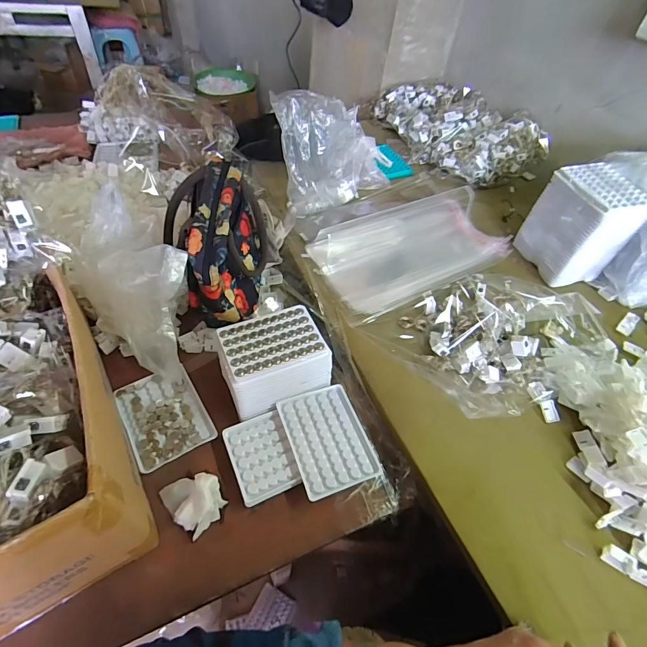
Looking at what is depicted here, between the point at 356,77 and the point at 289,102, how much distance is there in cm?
57.3

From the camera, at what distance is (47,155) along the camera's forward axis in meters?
0.823

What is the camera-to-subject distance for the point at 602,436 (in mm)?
459

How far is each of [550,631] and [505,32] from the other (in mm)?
1132

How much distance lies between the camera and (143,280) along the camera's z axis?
441 millimetres

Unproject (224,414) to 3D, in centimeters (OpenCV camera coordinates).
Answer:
(-12.8, 11.8, 49.2)

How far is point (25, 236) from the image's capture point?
1.268ft

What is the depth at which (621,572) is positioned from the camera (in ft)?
1.255

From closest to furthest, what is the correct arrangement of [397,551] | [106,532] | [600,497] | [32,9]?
[106,532], [600,497], [397,551], [32,9]

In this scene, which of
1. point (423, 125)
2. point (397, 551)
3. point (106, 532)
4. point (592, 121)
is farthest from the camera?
point (397, 551)

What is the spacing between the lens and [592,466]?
434 mm

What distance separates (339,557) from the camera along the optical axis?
1.018 m

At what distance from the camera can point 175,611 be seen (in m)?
0.366

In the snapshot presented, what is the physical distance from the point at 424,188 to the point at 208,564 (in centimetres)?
76.9

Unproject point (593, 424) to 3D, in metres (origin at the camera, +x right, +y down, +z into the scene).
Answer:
(0.325, 0.122, 0.455)

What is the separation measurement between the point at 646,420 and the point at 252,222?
58.5 cm

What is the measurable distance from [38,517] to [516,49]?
46.66 inches

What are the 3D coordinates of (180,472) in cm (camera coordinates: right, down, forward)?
(-17.0, 17.6, 44.8)

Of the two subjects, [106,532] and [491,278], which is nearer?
[106,532]

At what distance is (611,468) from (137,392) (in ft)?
1.924

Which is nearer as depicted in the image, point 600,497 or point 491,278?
point 600,497

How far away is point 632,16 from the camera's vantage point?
66.2 centimetres

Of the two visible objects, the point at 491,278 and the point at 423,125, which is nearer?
the point at 491,278
